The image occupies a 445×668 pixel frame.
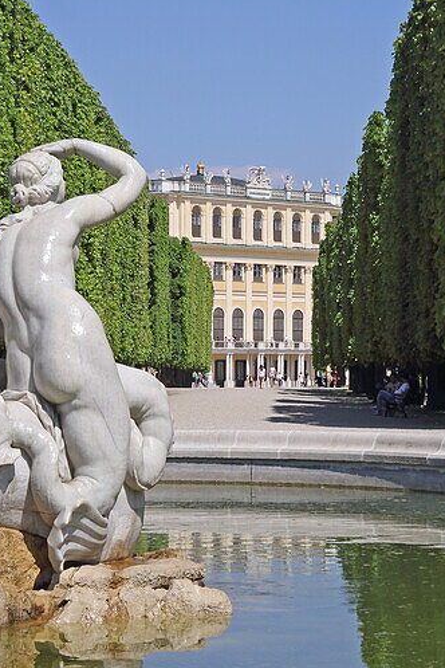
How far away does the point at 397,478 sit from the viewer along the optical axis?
14492 millimetres

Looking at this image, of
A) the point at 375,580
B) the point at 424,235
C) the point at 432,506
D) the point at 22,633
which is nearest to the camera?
the point at 22,633

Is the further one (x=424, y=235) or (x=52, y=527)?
(x=424, y=235)

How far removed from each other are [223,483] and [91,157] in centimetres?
729

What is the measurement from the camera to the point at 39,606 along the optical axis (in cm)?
732

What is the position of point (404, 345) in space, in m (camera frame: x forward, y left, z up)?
(35.17, -4.28, -0.27)

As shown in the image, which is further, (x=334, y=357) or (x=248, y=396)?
(x=334, y=357)

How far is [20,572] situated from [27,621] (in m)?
0.27

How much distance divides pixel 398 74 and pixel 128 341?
12.2 meters

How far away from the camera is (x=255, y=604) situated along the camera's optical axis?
8112 millimetres

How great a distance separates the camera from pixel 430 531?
1140 centimetres

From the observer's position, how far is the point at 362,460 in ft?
48.6

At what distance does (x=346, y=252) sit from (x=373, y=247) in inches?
539

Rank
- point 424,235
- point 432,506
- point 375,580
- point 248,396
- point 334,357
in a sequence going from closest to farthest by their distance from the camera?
1. point 375,580
2. point 432,506
3. point 424,235
4. point 248,396
5. point 334,357

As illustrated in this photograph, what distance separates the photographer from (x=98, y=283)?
120ft

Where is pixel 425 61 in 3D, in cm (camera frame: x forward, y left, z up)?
(3016, -409, 550)

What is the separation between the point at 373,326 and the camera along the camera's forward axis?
40611 millimetres

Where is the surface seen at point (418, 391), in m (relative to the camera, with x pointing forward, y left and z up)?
(43.49, -5.73, -1.66)

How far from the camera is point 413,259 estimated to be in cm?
3326

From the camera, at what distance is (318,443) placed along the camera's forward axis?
598 inches

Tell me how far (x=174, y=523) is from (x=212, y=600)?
14.6 feet

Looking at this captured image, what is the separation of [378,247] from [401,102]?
6333 millimetres

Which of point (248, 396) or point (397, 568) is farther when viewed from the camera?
point (248, 396)
